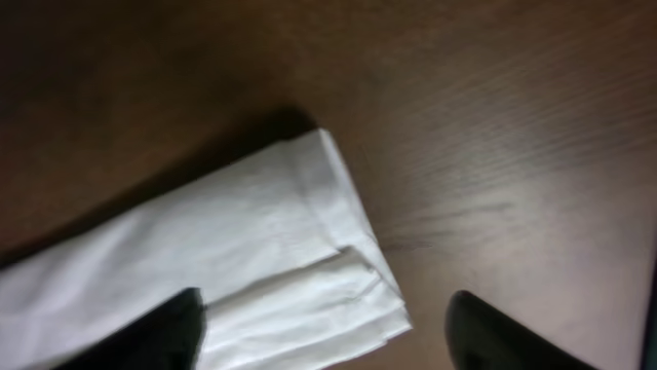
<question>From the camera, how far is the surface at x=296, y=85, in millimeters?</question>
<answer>around 141 mm</answer>
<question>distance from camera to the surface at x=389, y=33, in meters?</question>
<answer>around 0.135 m</answer>
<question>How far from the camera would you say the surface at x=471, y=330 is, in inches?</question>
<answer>around 3.1 in</answer>
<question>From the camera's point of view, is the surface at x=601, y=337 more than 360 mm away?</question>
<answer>nope</answer>
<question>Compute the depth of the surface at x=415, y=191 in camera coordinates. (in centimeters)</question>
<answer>around 16.4 cm</answer>
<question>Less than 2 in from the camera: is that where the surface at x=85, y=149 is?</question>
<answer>nope</answer>
